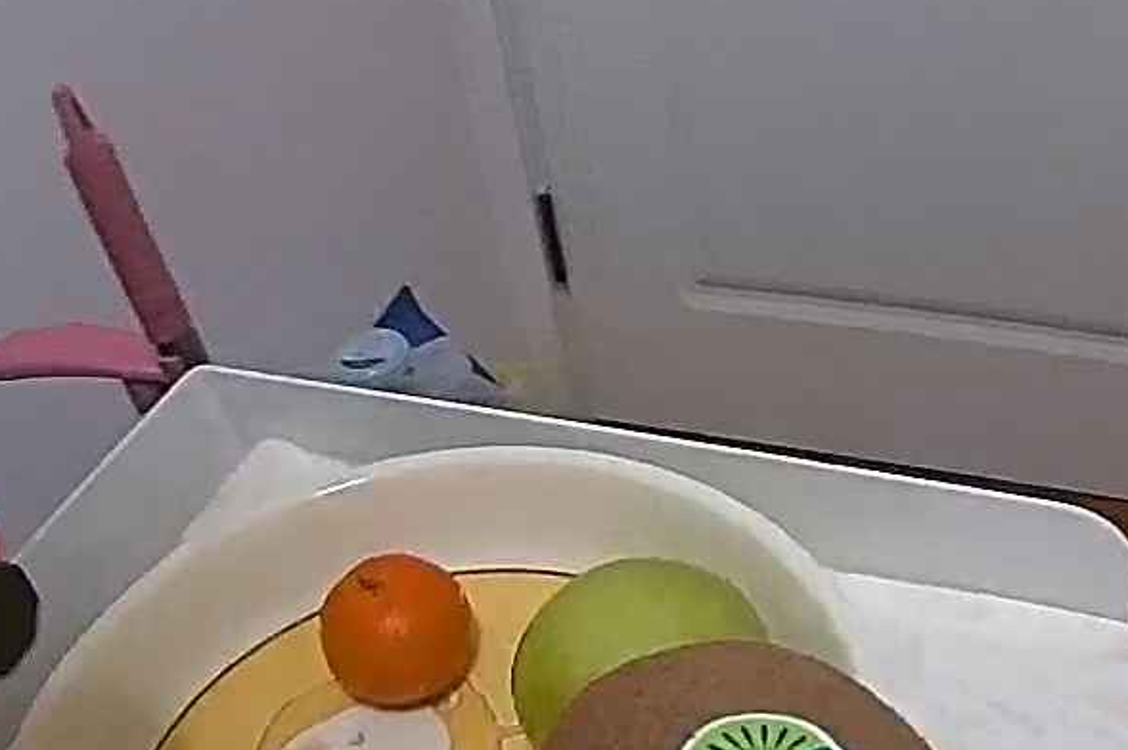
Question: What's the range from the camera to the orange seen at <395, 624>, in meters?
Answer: It's roughly 0.322 meters from the lens.

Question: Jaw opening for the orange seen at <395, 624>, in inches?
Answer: Looks like 1.5 inches.

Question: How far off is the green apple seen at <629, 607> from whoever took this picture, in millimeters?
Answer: 288 millimeters.

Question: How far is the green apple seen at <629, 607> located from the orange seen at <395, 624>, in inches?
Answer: Best guess: 2.7 inches.

